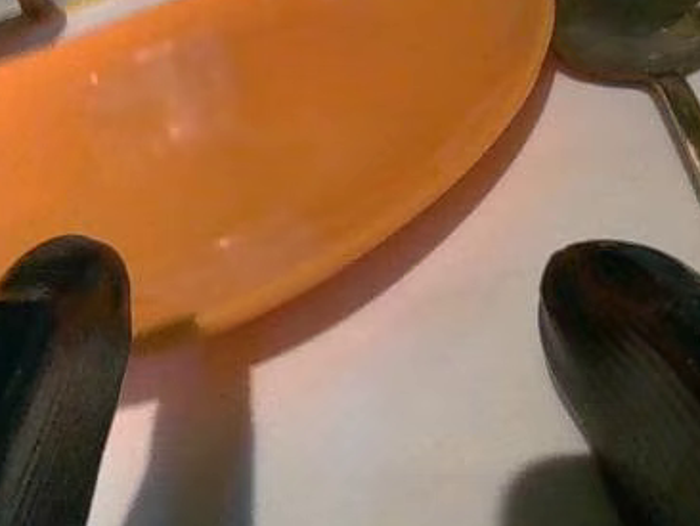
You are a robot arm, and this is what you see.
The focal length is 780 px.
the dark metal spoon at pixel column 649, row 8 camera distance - 17.4 centimetres
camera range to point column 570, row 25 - 18.1 centimetres
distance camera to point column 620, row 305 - 8.7 centimetres
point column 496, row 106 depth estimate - 15.2 centimetres
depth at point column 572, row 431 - 10.3 centimetres
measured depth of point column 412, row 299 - 13.1 centimetres
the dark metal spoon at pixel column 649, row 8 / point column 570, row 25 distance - 1.7 centimetres
